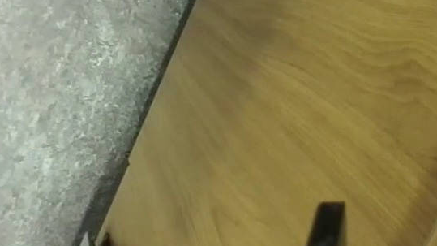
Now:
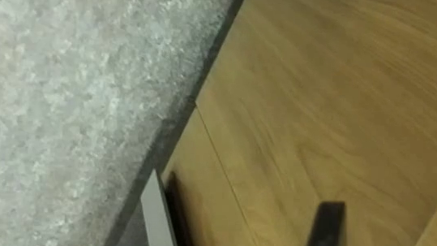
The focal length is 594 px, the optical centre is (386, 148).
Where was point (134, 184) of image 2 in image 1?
[73, 245]
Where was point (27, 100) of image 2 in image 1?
out of view
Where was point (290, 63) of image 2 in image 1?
[208, 123]
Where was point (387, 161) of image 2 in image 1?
[287, 229]
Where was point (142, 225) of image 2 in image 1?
out of view
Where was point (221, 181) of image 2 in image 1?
[147, 244]
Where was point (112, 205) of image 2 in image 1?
out of view
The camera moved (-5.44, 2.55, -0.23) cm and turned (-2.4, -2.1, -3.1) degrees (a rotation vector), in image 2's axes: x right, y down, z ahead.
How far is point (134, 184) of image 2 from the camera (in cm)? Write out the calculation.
Match in image 1: (73, 245)
Lens distortion: small
Corrected for the turn = (73, 245) rotated by (2.4, 2.1, 3.1) degrees = (98, 202)
Disparity in x = 98 - 134 = -36 px
Pixels from centre = 98 - 386 = -288 px
Depth = (focal length × move right - pixels from centre × move ahead) / disparity = (594 × (-5.44) - (-288) × (-0.23)) / (-36) = (-3231.36 - 66.24) / (-36) = -3297.6 / (-36) = 91.6 cm
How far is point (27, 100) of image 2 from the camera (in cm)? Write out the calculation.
Match in image 1: out of view, so can't triangulate
Depth by eye ≈ 81.5 cm
